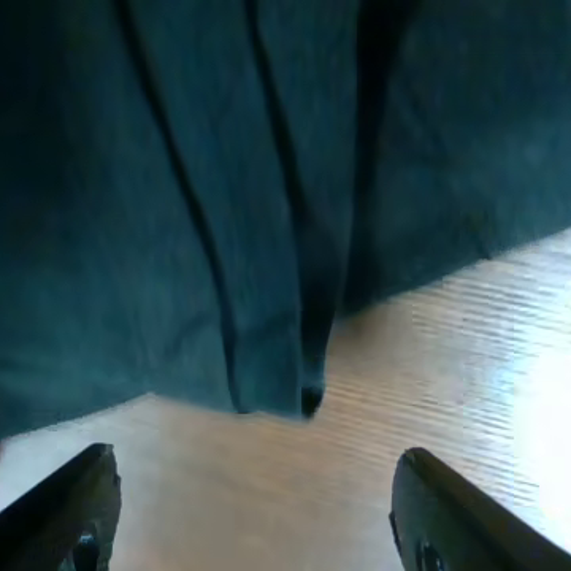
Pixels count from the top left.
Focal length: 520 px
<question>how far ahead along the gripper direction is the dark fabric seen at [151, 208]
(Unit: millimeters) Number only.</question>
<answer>34</answer>
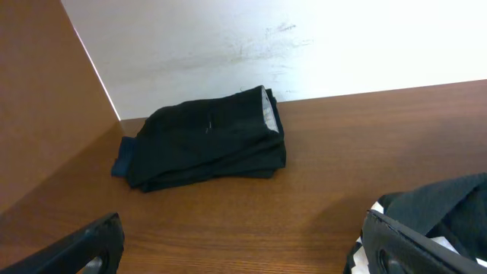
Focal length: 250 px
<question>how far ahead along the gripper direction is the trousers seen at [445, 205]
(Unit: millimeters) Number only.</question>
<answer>92</answer>
